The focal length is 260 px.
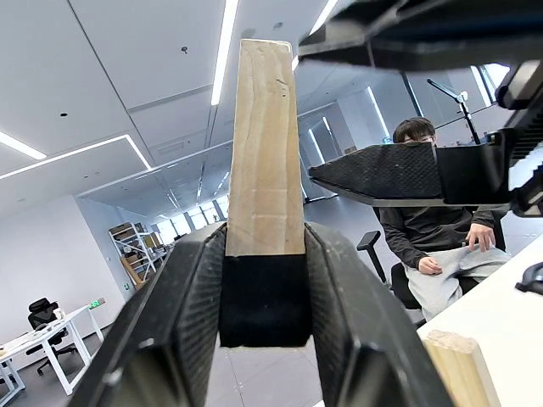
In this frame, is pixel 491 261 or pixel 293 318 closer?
pixel 293 318

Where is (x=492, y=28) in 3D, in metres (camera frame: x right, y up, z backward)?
(0.052, 0.044, -0.059)

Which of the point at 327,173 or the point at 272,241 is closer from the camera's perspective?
the point at 272,241

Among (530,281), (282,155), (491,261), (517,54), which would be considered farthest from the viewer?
(491,261)

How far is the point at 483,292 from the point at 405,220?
30.40 inches

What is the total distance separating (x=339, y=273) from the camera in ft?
0.20

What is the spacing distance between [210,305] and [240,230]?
27mm

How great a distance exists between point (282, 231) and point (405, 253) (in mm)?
1344

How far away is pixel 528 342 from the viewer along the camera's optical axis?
1.369ft

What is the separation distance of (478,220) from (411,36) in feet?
4.40

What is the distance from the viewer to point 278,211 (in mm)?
89

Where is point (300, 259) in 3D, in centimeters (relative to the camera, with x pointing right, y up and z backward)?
(1.0, -1.4, -8.2)

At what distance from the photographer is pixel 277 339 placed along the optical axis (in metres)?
0.07

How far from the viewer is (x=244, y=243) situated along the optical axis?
84 mm

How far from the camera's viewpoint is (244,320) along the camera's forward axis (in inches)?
3.01

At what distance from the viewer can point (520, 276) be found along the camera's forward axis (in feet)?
1.88

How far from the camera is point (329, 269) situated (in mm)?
63

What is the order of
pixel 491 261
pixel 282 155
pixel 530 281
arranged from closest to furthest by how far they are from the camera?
pixel 282 155 → pixel 530 281 → pixel 491 261

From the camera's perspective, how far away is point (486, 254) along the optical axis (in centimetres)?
110.8

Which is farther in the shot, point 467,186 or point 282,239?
point 467,186

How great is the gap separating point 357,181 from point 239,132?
0.06 metres

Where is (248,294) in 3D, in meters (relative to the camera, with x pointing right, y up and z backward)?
(-0.007, -0.024, -0.079)

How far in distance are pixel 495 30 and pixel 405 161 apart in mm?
60
